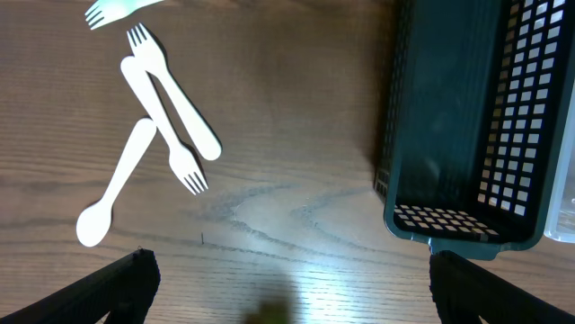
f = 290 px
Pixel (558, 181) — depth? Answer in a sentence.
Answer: The photo places pixel (558, 181) at a depth of 22.8 cm.
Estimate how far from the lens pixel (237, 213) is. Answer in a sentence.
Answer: The camera is separated from pixel (237, 213) by 32.1 cm.
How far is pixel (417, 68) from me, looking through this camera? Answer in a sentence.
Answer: The depth at pixel (417, 68) is 30.1 cm.
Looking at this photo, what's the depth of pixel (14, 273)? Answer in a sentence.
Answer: Pixel (14, 273) is at a depth of 32.9 cm.
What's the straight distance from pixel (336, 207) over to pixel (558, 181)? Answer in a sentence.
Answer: As the crow flies, pixel (336, 207) to pixel (558, 181) is 18.8 cm.
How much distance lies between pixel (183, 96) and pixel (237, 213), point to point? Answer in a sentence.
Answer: The actual distance between pixel (183, 96) and pixel (237, 213) is close to 13.8 cm.
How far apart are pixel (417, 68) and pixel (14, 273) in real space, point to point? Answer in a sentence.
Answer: The vector from pixel (417, 68) to pixel (14, 273) has a length of 49.9 cm.
